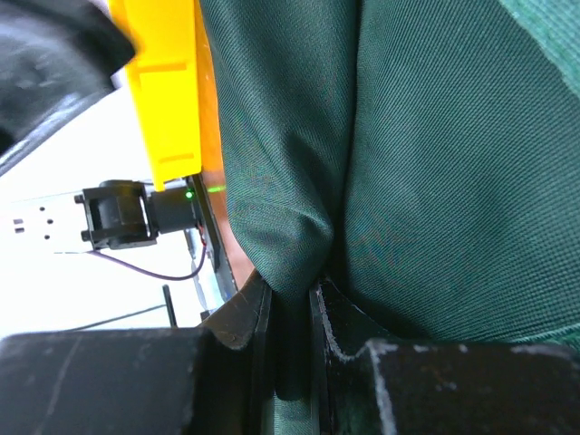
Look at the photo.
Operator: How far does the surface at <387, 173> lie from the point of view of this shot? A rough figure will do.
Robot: 4 inches
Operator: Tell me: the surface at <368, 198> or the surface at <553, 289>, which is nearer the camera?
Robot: The surface at <553, 289>
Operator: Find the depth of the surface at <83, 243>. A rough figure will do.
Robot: 17 inches
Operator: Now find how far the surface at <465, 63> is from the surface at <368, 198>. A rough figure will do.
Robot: 2 inches
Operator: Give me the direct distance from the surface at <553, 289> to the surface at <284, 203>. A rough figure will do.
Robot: 3 inches
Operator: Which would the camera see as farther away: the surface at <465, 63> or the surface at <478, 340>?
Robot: The surface at <465, 63>
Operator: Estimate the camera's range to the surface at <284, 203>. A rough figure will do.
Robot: 4 inches
